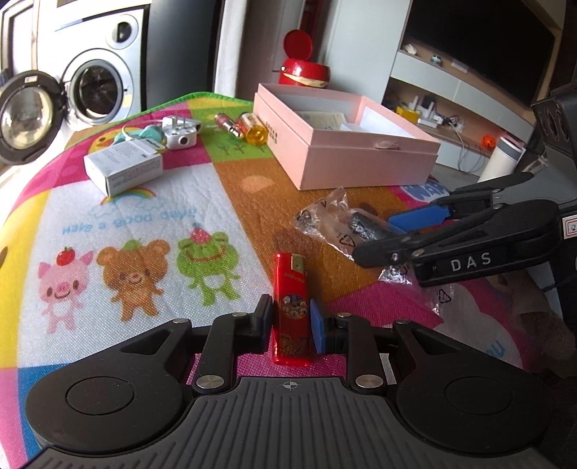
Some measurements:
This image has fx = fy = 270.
Is the spot at 198,74 or the spot at 359,305 the nearer one?
spot at 359,305
Say which is more distant from the camera: the spot at 284,262 or the spot at 240,409.
spot at 284,262
How much further from the lens than the spot at 499,266 is the spot at 479,323? Give it in centimeters.
8.1
need distance the spot at 284,262 to the spot at 499,266
Give it in centimeters.
13.2
Can you tell how far the spot at 464,117 is from the camera? Give it in centimeters.
193.7
